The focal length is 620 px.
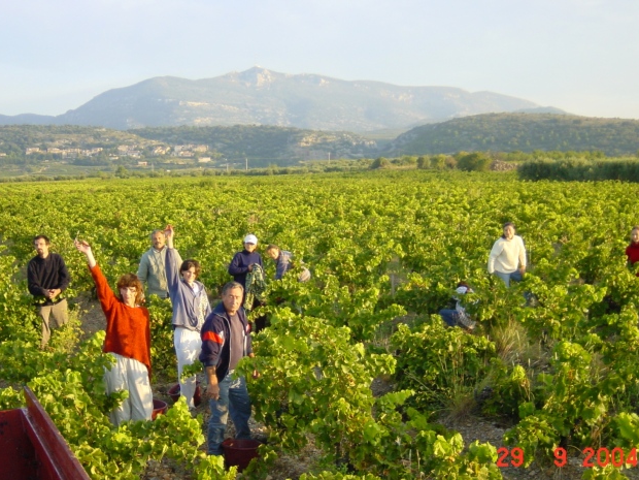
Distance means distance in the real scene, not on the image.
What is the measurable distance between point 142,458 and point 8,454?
5.07 ft

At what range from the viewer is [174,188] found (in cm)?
4849

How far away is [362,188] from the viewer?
39166mm

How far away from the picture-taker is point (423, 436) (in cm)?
448

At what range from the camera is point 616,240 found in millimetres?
12082

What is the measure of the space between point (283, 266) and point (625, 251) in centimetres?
603

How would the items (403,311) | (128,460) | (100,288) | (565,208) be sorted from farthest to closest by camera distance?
(565,208) → (403,311) → (100,288) → (128,460)

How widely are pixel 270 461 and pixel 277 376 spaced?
73 centimetres

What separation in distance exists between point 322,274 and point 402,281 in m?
4.72

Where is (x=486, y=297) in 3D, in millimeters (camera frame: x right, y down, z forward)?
(2213, 763, 8179)

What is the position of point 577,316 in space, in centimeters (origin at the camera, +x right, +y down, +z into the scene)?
(305, 90, 731)

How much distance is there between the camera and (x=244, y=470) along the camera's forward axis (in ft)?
17.6

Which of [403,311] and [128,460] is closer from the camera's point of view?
[128,460]

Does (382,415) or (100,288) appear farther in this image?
(100,288)

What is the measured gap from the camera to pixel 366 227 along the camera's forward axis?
16.1 m

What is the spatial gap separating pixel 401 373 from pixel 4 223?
60.0 ft

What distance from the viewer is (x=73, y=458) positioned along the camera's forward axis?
2409 mm

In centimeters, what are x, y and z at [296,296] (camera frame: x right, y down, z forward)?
(-33, 79, 866)

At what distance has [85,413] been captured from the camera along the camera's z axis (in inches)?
195

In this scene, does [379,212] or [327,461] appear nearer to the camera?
[327,461]

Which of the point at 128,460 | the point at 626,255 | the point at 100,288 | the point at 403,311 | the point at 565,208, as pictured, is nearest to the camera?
the point at 128,460

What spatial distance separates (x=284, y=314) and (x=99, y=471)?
2.24 metres

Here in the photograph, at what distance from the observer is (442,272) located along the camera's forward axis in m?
10.1
